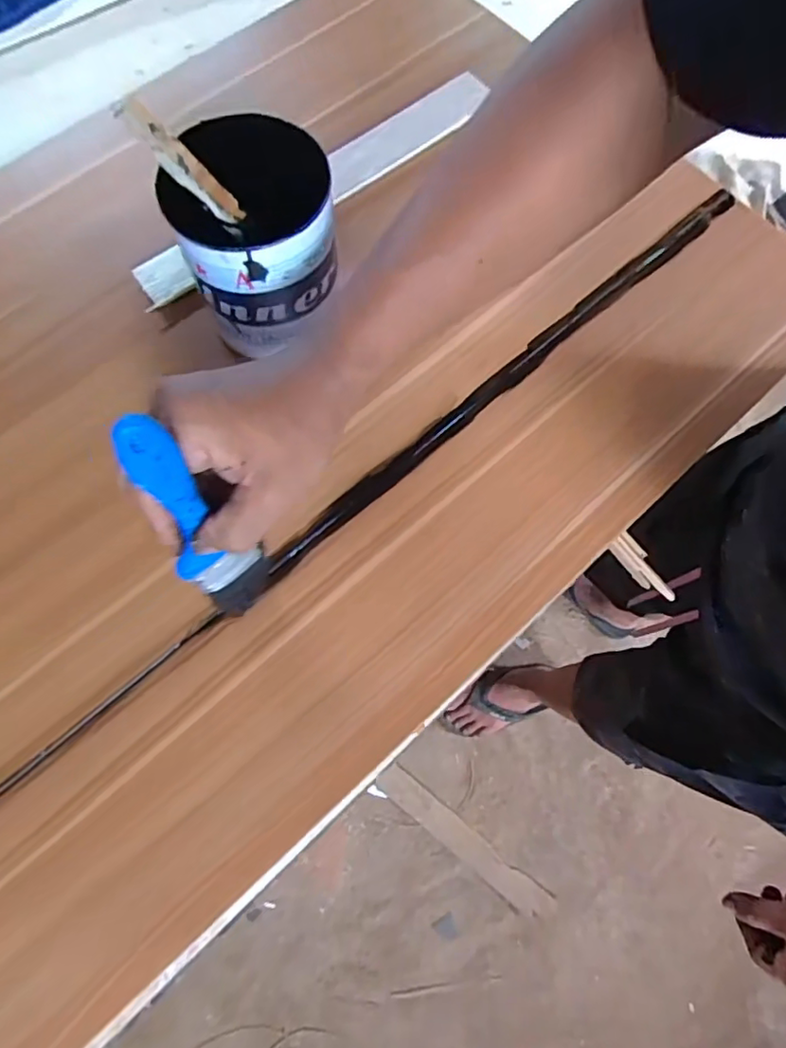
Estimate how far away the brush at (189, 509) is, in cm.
32.4
